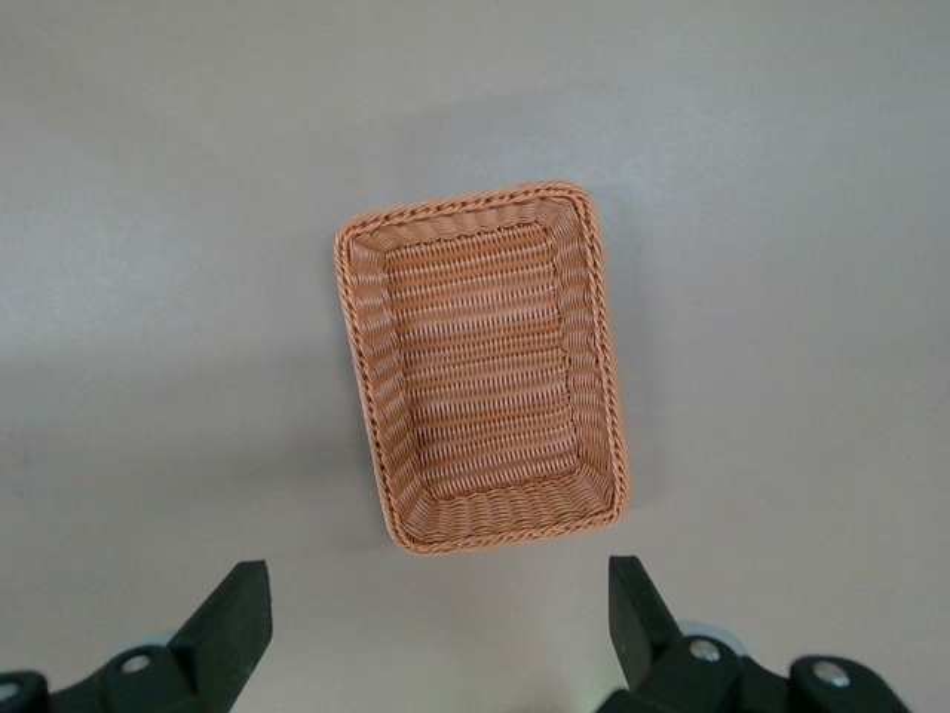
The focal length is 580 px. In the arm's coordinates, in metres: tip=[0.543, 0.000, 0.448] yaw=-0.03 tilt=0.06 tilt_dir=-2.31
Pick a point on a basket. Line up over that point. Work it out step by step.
Basket: at (472, 297)
Where the gripper would land: (481, 346)
Offset right in the image ≈ -0.009 m
Offset up in the image ≈ 0.052 m
Image right, in the arm's axes = (cos(yaw), sin(yaw)) = (cos(-0.03), sin(-0.03)) = (1.000, -0.030)
Image up, in the arm's axes = (-sin(yaw), cos(yaw)) = (0.030, 1.000)
Move = offset right × image right + offset up × image up = -0.009 × (1.000, -0.030) + 0.052 × (0.030, 1.000) = (-0.007, 0.052) m
Target = tip + move = (0.543, 0.000) + (-0.007, 0.052) = (0.536, 0.052) m
Length of the move = √((-0.007)² + 0.052²) = 0.052 m
Lined up already (within 0.02 m)? 0.052 ≥ 0.02, so no
